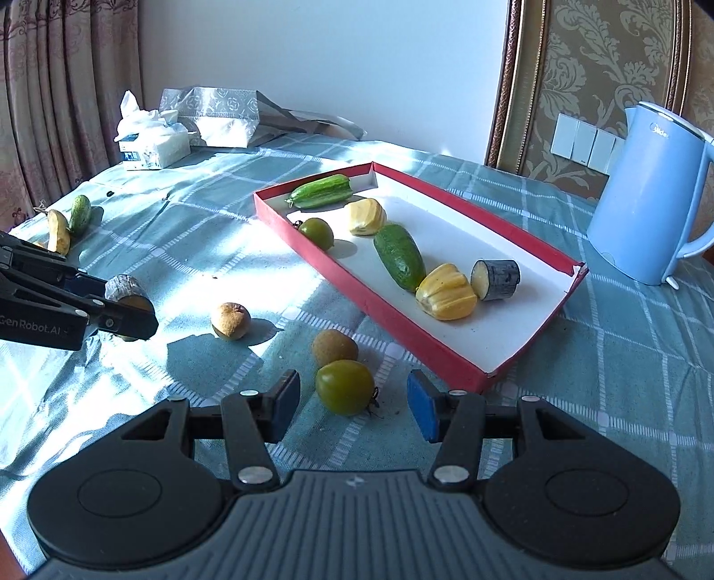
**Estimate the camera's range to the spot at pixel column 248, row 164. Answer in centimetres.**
52.1 cm

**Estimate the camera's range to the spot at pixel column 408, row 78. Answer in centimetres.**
61.8 cm

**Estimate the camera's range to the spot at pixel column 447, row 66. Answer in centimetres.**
56.3 cm

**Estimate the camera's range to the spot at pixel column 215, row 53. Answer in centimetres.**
75.9 cm

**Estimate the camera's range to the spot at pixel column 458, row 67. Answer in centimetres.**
55.3 cm

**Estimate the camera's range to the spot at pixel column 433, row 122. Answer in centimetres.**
65.6 cm

